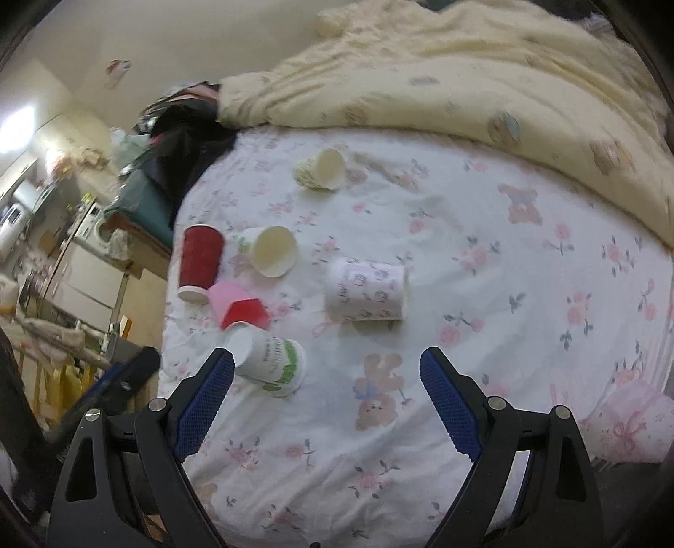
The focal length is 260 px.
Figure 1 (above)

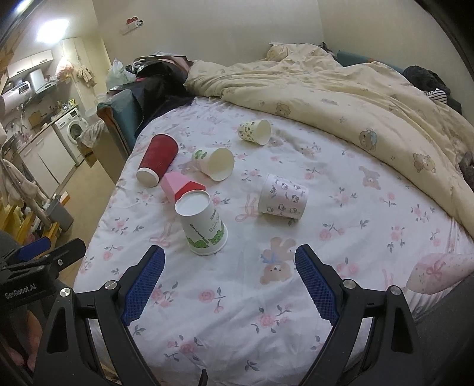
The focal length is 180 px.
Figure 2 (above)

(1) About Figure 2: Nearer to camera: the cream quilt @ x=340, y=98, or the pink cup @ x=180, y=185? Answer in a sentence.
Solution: For the cream quilt @ x=340, y=98 versus the pink cup @ x=180, y=185, closer to the camera is the pink cup.
